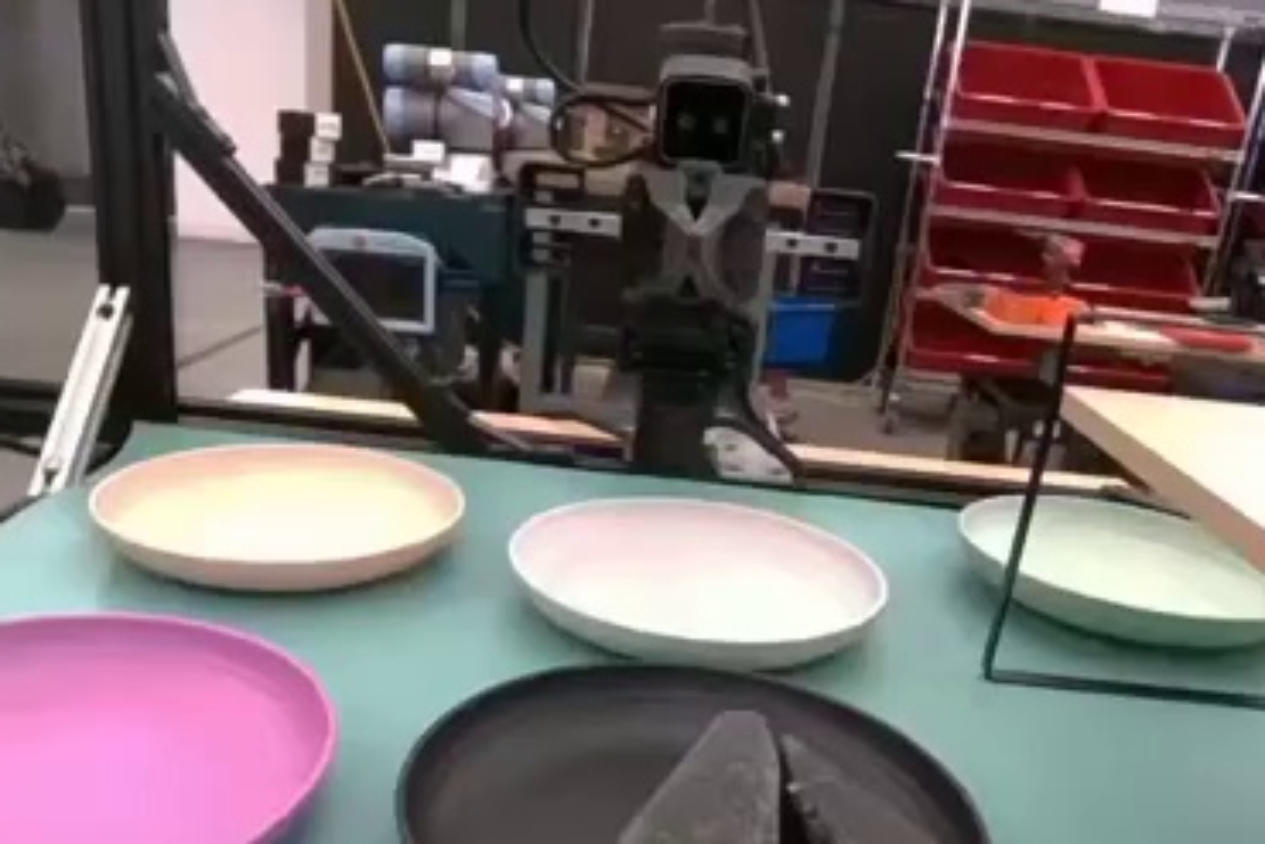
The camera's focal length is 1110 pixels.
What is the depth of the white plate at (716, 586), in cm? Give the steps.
Real size ≈ 18.9 cm
Opposite edges: (516, 563), (883, 602)
Size in pixels = sqrt((883 - 516)^2 + (602 - 563)^2) = 369 px
Depth = focal length * real size / size in pixels = 1110 * 18.9 / 369 = 56.9 cm
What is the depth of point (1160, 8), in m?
4.11
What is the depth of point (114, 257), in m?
0.72
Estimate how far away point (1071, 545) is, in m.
0.71
